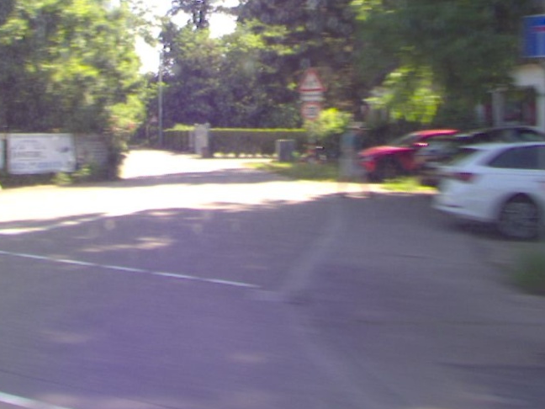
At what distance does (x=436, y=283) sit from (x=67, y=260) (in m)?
4.26

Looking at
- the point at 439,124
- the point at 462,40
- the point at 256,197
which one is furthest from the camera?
the point at 439,124

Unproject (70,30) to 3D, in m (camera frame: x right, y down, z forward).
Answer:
(-6.49, -5.34, 25.64)

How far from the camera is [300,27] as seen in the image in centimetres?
3124

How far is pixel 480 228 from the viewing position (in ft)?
47.0

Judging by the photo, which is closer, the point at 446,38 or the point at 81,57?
the point at 446,38

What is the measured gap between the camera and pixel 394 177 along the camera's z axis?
25.4 meters

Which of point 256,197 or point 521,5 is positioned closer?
point 521,5

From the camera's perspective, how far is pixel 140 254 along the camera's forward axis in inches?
409

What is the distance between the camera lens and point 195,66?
73620 mm

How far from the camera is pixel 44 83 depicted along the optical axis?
84.8 ft

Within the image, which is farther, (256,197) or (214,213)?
(256,197)

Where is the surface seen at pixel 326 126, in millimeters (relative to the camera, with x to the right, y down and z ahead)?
(2476, -3525, 38949)

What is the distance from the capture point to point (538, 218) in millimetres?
12721

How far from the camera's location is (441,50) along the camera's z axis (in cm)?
1421

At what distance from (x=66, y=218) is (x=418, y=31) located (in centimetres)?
680

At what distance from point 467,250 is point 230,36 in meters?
66.9

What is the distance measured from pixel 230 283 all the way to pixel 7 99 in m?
20.0

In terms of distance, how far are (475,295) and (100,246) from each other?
4955 millimetres

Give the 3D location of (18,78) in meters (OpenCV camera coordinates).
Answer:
(-8.42, -3.99, 26.44)

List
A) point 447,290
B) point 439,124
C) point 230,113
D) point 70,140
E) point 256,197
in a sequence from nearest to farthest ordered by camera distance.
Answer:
1. point 447,290
2. point 256,197
3. point 70,140
4. point 439,124
5. point 230,113

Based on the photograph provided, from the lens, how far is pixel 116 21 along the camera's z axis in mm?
27006

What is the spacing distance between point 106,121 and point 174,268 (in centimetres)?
1832
